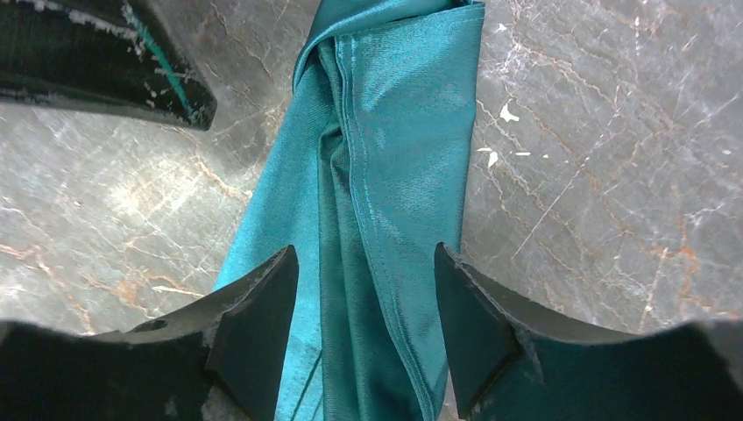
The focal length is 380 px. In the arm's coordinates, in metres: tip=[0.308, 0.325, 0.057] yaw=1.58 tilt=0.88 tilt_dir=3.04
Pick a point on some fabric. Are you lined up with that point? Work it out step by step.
Fabric: at (359, 193)
Where the gripper would land if lowered vertically: (357, 246)
Error right in the image ≈ 0.000 m
Error up in the image ≈ 0.025 m
Image right, in the arm's axes = (cos(yaw), sin(yaw)) = (cos(1.58), sin(1.58)) = (-0.009, 1.000)
Image up, in the arm's axes = (-sin(yaw), cos(yaw)) = (-1.000, -0.009)
Move = error right × image right + error up × image up = 0.000 × (-0.009, 1.000) + 0.025 × (-1.000, -0.009) = (-0.025, 0.000) m
Target = tip + move = (0.308, 0.325) + (-0.025, 0.000) = (0.283, 0.325) m
Length of the move = √((-0.025)² + 0.000²) = 0.025 m
Lined up (within 0.02 m)? 0.025 ≥ 0.02, so no
